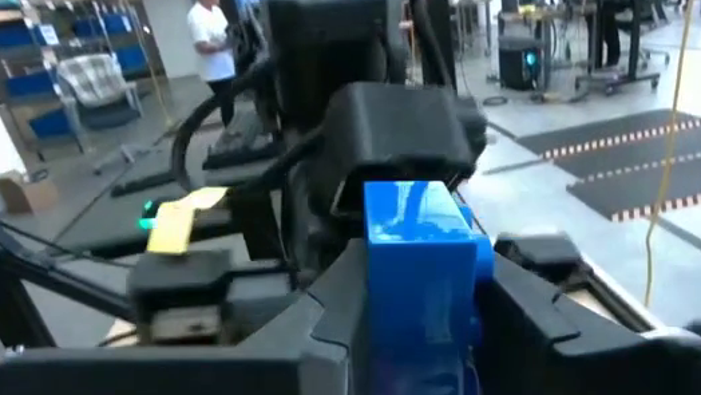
Query: Judge whether the blue block lies more than 0.5 feet away from the camera.
Result: nope
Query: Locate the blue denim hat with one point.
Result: not found
Query: Could you tell me how far apart the point at (99, 36) and the point at (550, 374) really are in feet? Roughly is fine.
Result: 20 feet
